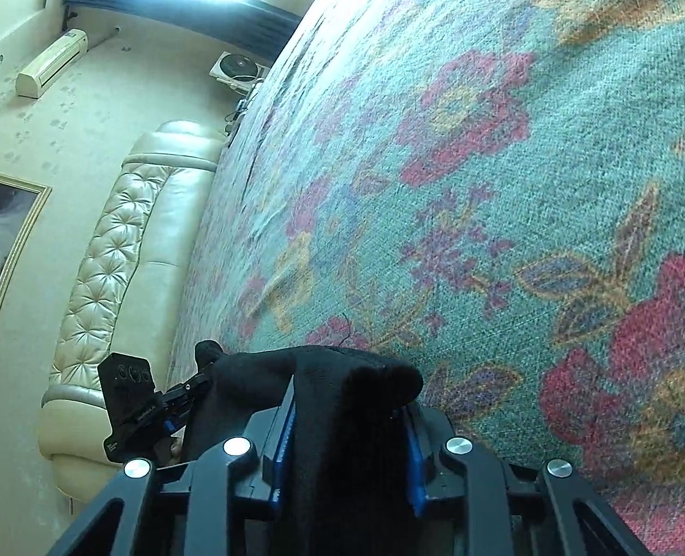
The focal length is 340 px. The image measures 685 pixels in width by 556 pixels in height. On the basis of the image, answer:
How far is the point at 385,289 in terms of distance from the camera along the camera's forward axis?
141 millimetres

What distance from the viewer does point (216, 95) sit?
7.670 ft

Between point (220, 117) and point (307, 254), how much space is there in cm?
255.8

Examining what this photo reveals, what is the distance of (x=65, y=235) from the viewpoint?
145.0 cm

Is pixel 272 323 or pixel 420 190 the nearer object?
pixel 420 190

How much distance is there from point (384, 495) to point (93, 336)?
1.494 m

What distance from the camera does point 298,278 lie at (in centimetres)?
22.5

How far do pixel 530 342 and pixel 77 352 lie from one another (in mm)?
1550

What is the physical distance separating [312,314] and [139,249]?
5.055 ft

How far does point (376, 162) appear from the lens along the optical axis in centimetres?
17.3

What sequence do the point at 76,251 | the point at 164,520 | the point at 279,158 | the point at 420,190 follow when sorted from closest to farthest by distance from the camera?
1. the point at 164,520
2. the point at 420,190
3. the point at 279,158
4. the point at 76,251

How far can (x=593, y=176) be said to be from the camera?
0.221 feet

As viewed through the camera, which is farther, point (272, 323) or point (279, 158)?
point (279, 158)

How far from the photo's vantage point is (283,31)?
7.385 ft

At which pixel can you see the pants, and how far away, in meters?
(344, 469), 0.088 meters

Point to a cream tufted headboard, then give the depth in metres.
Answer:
[103, 273], 1.291 metres

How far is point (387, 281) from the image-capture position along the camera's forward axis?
141mm

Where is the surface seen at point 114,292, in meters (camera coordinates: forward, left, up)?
(1.267, 1.010, -0.045)

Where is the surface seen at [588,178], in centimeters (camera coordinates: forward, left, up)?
(6.9, -6.3, 2.7)
